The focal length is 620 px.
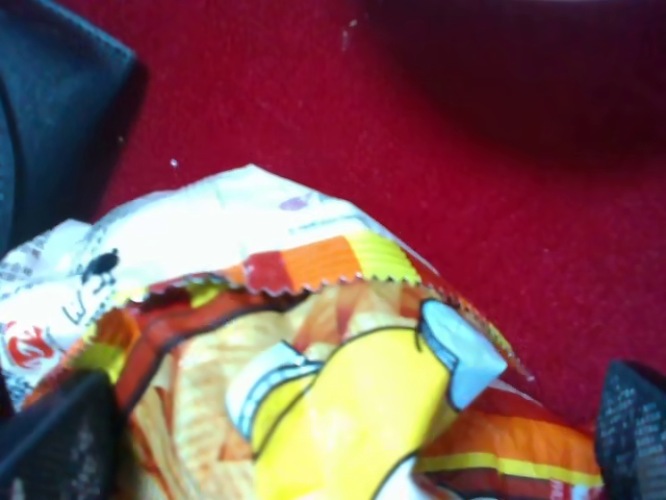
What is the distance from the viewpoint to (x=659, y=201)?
0.607ft

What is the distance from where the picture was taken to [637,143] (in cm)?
18.3

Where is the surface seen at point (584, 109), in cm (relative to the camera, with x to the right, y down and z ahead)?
(7.3, -4.2, 18.3)

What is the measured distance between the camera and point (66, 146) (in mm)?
171

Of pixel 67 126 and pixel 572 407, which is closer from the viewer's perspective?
pixel 67 126

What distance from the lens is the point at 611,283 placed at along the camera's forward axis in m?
0.188

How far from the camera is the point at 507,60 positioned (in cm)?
18.2

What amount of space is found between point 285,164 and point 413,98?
42 millimetres

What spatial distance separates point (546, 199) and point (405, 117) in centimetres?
4.8

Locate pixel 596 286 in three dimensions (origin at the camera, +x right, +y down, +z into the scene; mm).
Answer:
(79, 10, 188)

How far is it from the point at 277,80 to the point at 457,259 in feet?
0.246

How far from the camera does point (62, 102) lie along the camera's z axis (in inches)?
6.63

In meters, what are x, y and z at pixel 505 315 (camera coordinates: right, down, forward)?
(0.052, 0.018, 0.189)

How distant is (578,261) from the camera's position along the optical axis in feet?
0.614

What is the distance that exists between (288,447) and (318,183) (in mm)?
114

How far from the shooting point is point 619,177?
0.184 metres

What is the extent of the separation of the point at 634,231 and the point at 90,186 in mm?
161

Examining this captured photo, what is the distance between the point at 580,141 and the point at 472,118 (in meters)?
0.032

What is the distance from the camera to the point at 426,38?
181 mm
